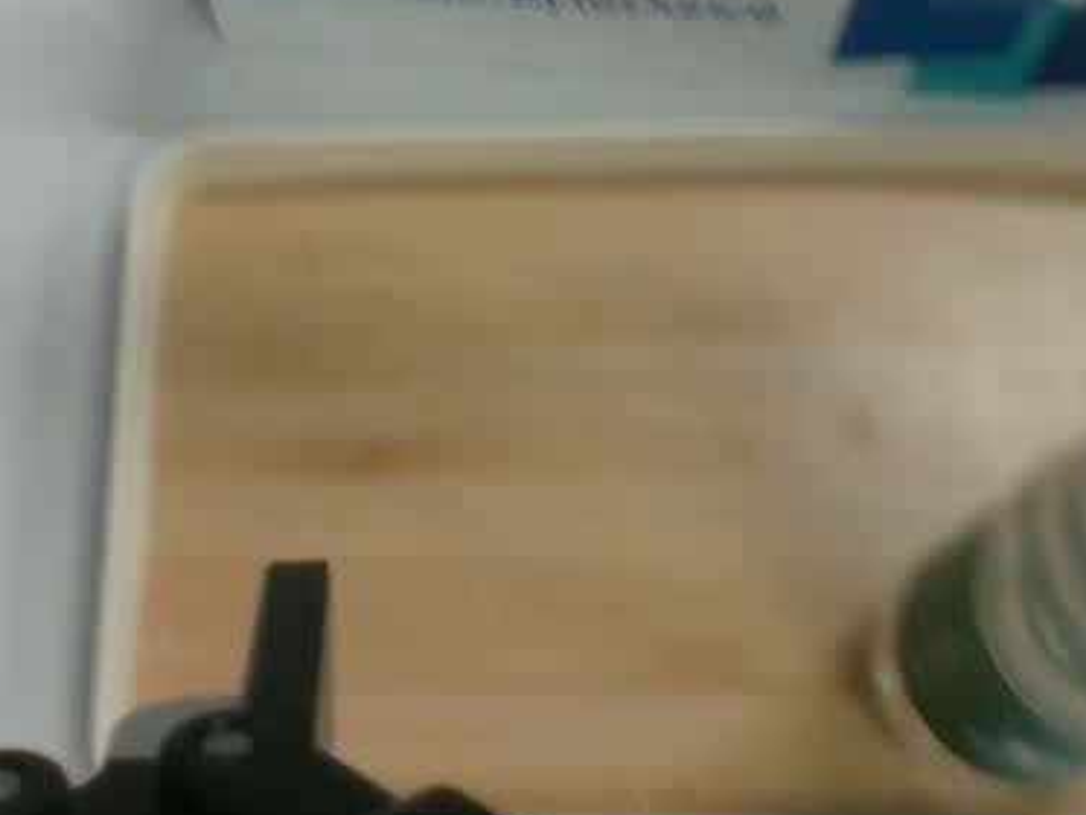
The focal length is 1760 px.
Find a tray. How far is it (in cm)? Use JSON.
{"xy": [592, 446], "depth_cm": 48.3}
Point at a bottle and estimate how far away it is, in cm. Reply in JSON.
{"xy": [1072, 606], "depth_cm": 35.1}
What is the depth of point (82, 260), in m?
0.510
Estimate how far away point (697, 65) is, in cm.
52.0
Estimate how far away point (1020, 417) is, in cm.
48.2
